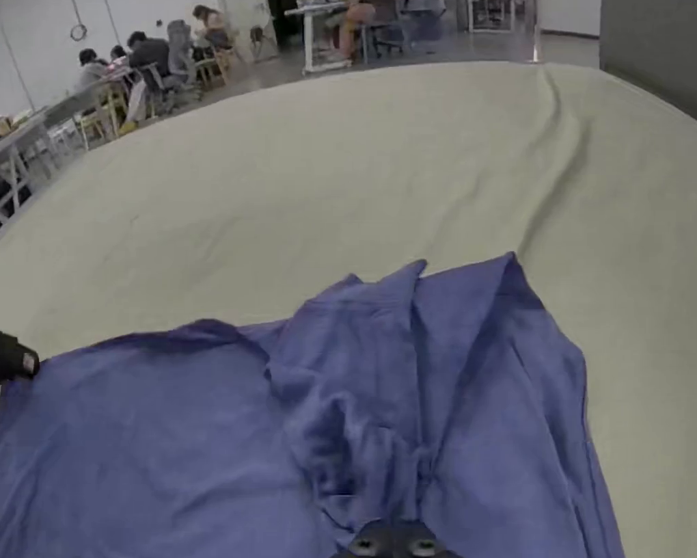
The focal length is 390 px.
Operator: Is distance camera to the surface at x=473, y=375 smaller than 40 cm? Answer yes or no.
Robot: Yes.
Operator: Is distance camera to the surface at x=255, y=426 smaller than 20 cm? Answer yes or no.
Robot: No.
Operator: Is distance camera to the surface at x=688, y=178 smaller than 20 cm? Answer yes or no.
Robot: No.
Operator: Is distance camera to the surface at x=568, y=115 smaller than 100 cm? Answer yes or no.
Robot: Yes.
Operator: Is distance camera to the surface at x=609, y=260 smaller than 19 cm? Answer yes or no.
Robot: No.
